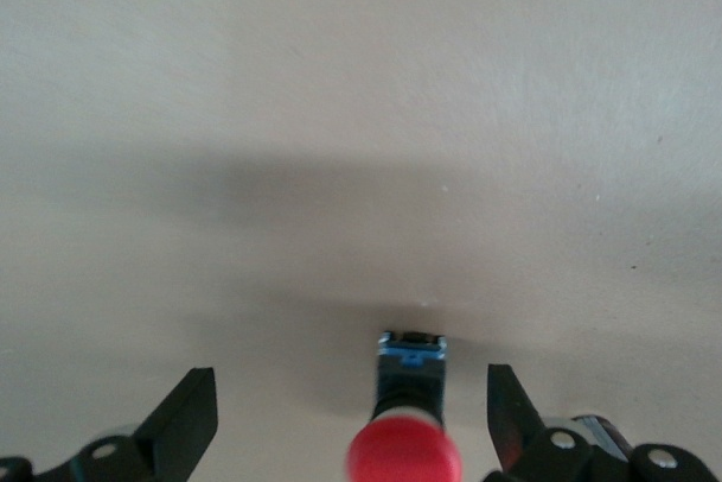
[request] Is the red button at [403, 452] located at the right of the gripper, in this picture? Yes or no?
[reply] yes
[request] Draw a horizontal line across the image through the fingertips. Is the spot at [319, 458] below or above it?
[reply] below
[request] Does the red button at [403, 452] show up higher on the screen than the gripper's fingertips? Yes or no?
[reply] no
